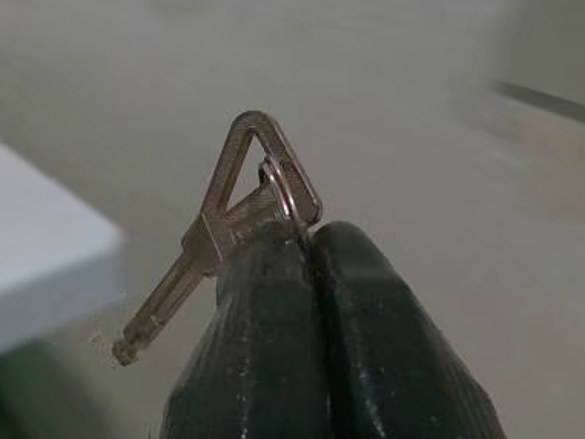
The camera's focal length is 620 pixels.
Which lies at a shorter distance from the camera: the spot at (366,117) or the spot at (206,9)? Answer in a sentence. The nearer to the camera, of the spot at (366,117) and the spot at (206,9), is the spot at (366,117).
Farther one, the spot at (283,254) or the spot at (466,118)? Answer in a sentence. Between the spot at (283,254) and the spot at (466,118), the one lying at greater depth is the spot at (466,118).
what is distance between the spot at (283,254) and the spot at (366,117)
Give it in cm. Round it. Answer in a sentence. As the crow flies, the spot at (283,254) to the spot at (366,117) is 28 centimetres.
